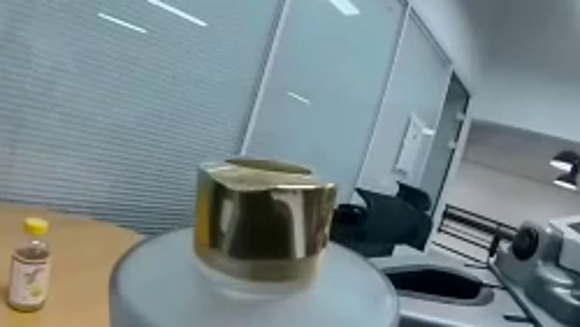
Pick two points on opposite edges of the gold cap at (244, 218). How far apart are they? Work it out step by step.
Real size ~ 2.6 cm
Opposite edges: (194, 213), (328, 227)
Size in the image = sqrt((328 - 194)**2 + (227 - 213)**2) = 135 px
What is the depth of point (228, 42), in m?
1.386
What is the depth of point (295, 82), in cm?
169.3
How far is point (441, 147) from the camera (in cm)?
347.0
